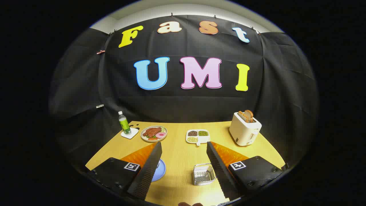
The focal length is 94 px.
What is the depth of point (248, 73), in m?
0.72
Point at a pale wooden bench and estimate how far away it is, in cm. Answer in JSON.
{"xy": [180, 160], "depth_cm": 41.1}
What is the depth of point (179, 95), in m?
0.81
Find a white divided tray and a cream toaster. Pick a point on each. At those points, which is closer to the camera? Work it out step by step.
White divided tray: at (197, 136), depth ≈ 60.2 cm
Cream toaster: at (244, 130), depth ≈ 41.6 cm
Compare the depths: 41.6 < 60.2
Closer to the camera: cream toaster
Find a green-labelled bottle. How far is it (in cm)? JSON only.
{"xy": [124, 123], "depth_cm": 59.9}
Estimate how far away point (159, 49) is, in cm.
65.7
